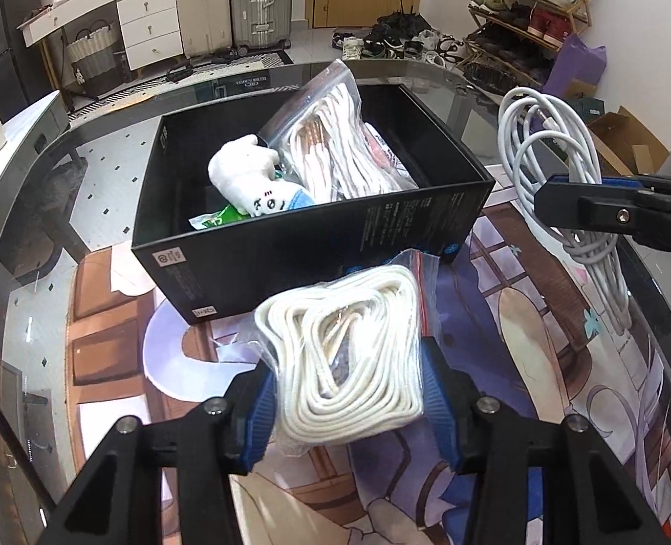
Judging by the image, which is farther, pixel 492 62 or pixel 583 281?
pixel 492 62

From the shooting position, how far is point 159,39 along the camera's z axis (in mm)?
1195

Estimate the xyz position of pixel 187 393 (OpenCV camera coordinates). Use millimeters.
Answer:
(-82, 66, 150)

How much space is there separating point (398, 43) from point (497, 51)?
2.032 ft

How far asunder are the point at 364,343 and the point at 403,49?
1865 millimetres

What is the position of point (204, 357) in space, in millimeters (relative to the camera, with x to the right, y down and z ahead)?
(-74, 48, 161)

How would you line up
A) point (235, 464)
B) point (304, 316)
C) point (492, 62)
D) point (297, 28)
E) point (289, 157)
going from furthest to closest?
1. point (297, 28)
2. point (492, 62)
3. point (289, 157)
4. point (304, 316)
5. point (235, 464)

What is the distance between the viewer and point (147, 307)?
0.574ft

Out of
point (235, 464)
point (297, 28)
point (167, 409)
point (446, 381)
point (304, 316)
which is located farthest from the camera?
point (297, 28)

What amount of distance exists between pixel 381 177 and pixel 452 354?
0.106 m

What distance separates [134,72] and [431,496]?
2.169 meters

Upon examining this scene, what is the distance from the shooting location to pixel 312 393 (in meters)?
0.101

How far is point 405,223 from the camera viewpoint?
148 mm

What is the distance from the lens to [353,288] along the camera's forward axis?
12.3 centimetres

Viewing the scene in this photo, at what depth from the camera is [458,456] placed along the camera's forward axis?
2.55 inches

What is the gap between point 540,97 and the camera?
0.308 ft

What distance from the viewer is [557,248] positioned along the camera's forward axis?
0.219 metres

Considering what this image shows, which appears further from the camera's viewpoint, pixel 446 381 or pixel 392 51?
pixel 392 51

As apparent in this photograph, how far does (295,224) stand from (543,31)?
5.356 feet

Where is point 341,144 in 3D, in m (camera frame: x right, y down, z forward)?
(0.002, -0.067, 0.155)

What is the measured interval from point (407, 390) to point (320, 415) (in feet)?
0.109

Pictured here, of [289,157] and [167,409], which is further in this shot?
[289,157]

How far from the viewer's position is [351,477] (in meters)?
0.132
